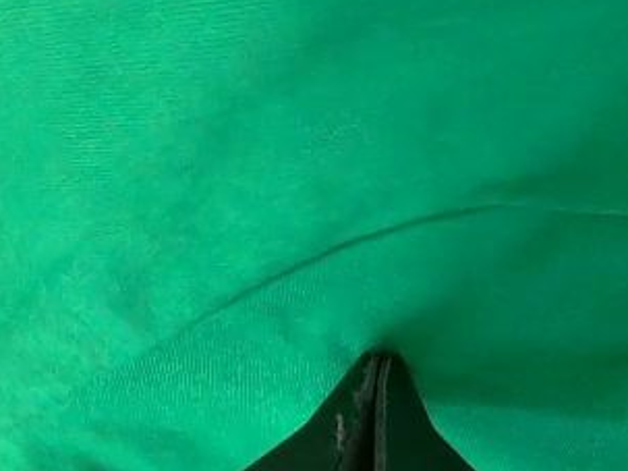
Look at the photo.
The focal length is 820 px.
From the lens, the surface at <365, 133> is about 11.7 centimeters away.
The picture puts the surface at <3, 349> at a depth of 17.9 centimeters.
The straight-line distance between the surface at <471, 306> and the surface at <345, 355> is 2.7 centimeters.
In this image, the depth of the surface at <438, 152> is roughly 11.6 centimeters.
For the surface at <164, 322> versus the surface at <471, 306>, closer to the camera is the surface at <471, 306>.
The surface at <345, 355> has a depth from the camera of 14.3 centimeters.
